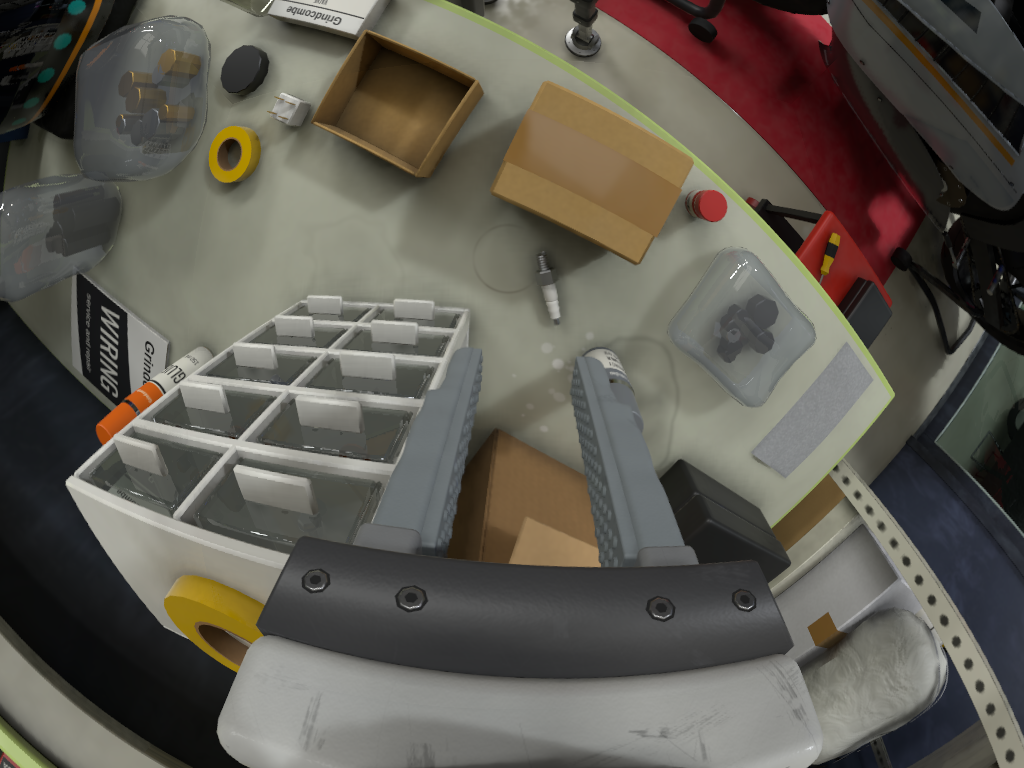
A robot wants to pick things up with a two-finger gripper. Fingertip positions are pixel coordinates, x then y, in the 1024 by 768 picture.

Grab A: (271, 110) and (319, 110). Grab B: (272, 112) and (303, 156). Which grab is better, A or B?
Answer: A

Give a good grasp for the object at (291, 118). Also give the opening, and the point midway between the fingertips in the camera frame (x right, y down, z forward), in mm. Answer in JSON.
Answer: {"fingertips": [[282, 87], [314, 131]], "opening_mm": 69, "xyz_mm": [-217, -278, 315]}

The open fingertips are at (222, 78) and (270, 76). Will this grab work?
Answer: Yes

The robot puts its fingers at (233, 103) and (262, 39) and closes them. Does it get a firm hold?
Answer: Yes

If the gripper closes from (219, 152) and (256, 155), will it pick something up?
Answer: No

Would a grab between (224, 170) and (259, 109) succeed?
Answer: No

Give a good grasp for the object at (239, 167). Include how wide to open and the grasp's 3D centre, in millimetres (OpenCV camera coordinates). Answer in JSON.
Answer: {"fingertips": [[233, 190], [242, 117]], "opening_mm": 84, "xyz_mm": [-301, -252, 335]}

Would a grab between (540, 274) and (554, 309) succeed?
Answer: No

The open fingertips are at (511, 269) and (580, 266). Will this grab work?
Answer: No

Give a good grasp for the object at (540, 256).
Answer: [[526, 288], [567, 286]]

